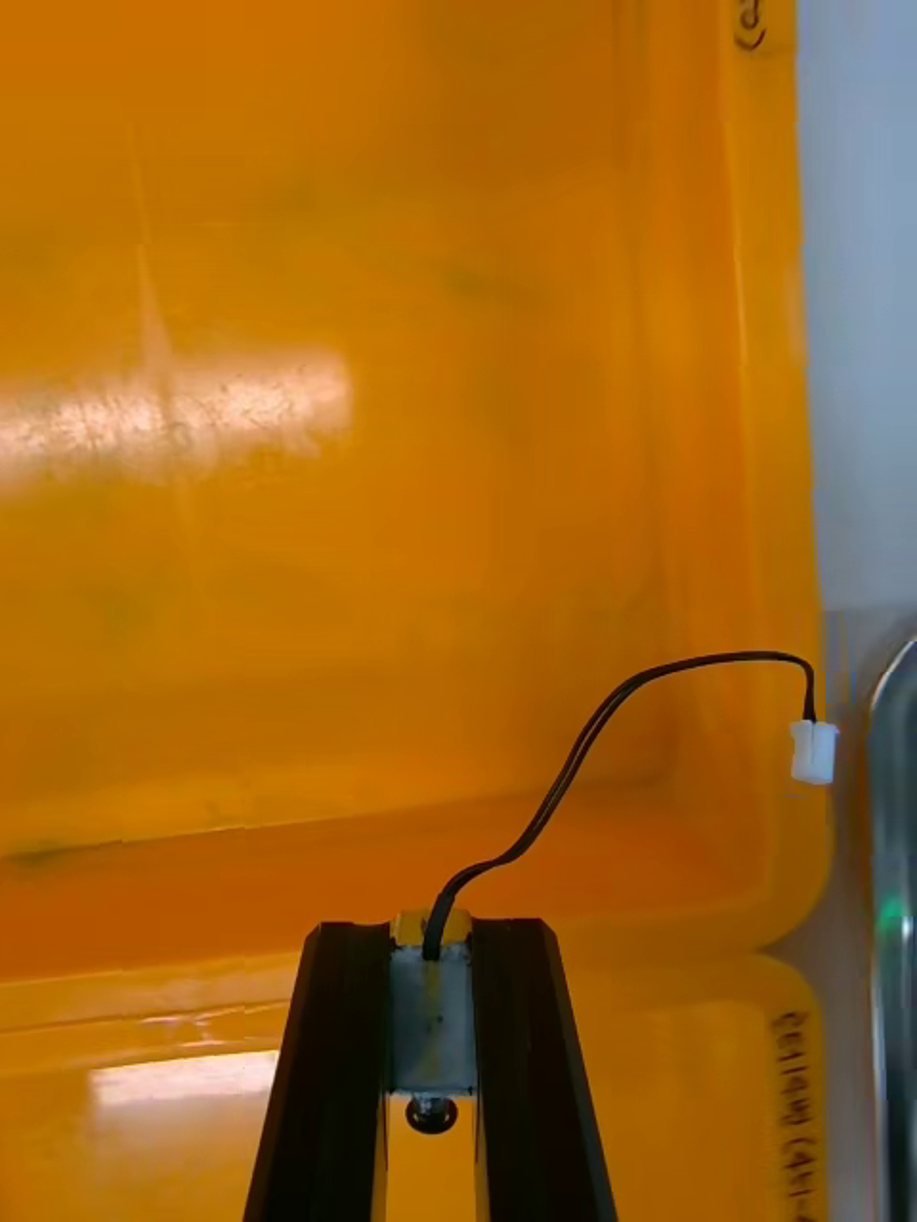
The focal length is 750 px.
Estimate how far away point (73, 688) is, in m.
0.25
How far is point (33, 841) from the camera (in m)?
0.26
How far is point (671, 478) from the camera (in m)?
0.23
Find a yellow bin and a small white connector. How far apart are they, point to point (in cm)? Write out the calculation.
Yellow bin: at (333, 447), depth: about 23.8 cm
Small white connector: at (812, 757), depth: about 18.6 cm
Offset in the image plane: about 15.4 cm
Depth offset = 23.8 - 18.6 = 5.2 cm
Straight-line distance = sqrt(offset in the image plane^2 + depth offset^2) = sqrt(15.4^2 + 5.2^2) = 16.3 cm
